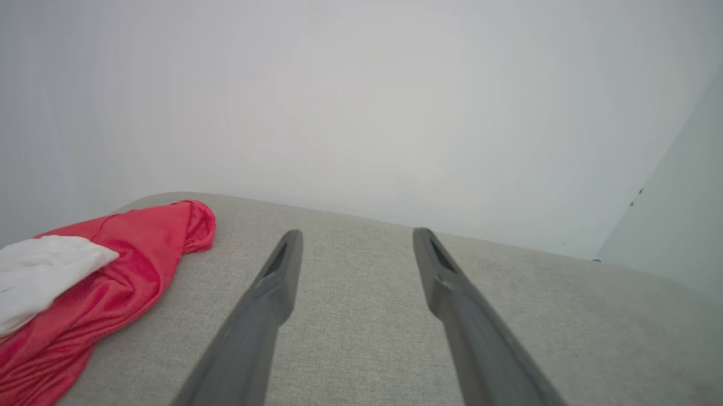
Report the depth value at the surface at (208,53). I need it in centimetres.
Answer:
50.7 centimetres
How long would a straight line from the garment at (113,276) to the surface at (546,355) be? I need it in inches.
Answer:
16.7 inches
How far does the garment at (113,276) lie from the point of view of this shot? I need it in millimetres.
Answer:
237 millimetres
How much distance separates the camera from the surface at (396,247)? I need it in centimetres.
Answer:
41.7 centimetres
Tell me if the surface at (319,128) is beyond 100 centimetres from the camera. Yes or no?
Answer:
no
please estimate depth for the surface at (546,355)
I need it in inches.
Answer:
11.0 inches
